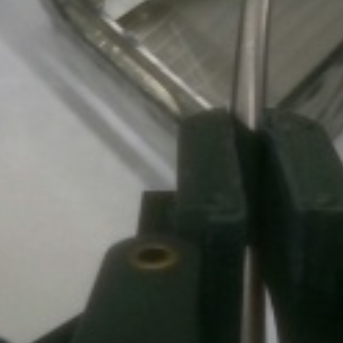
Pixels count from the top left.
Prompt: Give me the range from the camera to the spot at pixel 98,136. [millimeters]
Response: Looks like 275 mm.

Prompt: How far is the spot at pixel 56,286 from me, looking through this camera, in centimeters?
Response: That's 25.2 cm.

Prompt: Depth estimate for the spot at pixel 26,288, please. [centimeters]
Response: 25.4 cm.

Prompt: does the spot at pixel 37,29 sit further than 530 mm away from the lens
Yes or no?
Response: no

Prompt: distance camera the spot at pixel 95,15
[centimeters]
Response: Looks like 20.9 cm.

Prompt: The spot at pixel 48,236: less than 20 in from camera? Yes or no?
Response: yes

